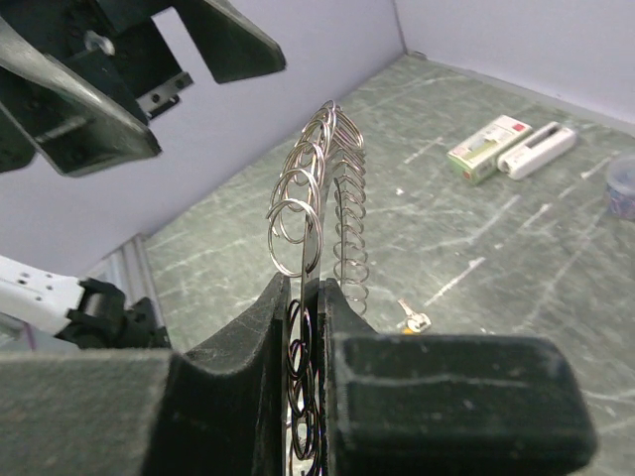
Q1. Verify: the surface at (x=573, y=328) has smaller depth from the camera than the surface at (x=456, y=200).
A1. yes

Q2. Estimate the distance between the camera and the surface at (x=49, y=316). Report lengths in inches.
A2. 18.9 in

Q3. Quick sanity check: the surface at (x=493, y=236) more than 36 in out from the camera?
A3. no

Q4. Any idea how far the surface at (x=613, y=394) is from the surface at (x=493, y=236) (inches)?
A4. 8.5 in

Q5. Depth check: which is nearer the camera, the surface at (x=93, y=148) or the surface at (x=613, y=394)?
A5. the surface at (x=93, y=148)

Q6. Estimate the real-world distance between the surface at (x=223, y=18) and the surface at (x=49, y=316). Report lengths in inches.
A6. 17.7 in

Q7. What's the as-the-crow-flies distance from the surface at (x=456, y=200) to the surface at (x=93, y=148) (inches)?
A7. 19.0 in

